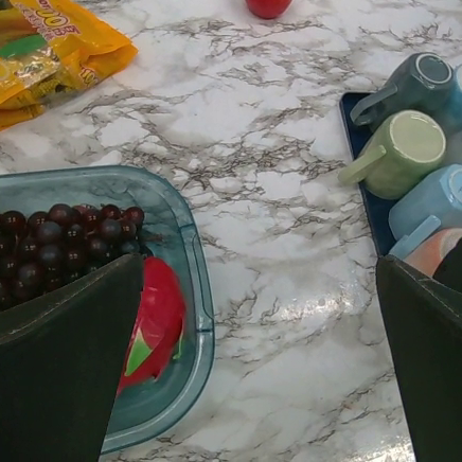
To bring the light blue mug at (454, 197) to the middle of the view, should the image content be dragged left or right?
Left.
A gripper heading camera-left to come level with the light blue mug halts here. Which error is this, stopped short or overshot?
Overshot.
